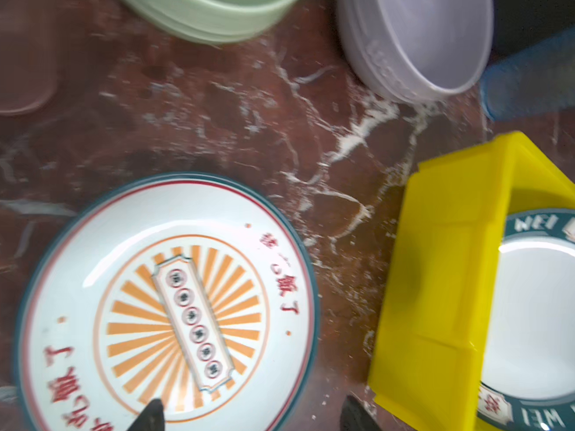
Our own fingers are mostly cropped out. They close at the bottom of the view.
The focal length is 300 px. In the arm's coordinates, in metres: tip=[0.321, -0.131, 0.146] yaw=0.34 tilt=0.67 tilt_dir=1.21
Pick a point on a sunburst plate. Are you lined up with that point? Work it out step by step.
Sunburst plate: at (168, 327)
Where the gripper would land if lowered vertically: (166, 325)
Error right in the image: about 0.002 m
Error up in the image: about -0.002 m
Image right, in the arm's axes = (cos(yaw), sin(yaw)) = (cos(0.34), sin(0.34)) = (0.943, 0.333)
Image up, in the arm's axes = (-sin(yaw), cos(yaw)) = (-0.333, 0.943)
Move = error right * image right + error up * image up = 0.002 * (0.943, 0.333) + (-0.002) * (-0.333, 0.943) = (0.003, -0.001) m
New position = tip + move = (0.321, -0.131) + (0.003, -0.001) = (0.324, -0.132) m
Length of the move = sqrt(0.003^2 + (-0.001)^2) = 0.003 m
Lined up (within 0.02 m)? 0.003 < 0.02, so yes
